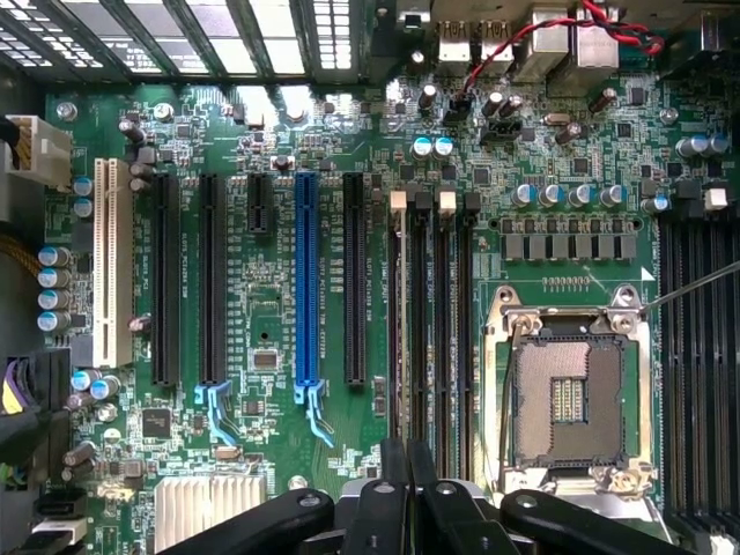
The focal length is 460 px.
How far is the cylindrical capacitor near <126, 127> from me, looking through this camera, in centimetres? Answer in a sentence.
The distance from the camera to the cylindrical capacitor near <126, 127> is 19.0 centimeters.
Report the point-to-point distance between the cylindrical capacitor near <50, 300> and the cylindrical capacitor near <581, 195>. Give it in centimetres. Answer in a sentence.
The cylindrical capacitor near <50, 300> and the cylindrical capacitor near <581, 195> sit about 23.2 centimeters from each other.
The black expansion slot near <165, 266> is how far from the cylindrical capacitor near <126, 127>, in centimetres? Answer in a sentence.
A straight line from the cylindrical capacitor near <126, 127> to the black expansion slot near <165, 266> would be 6.1 centimeters long.
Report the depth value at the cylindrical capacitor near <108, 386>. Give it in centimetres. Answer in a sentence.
In this image, the depth of the cylindrical capacitor near <108, 386> is roughly 19.1 centimeters.
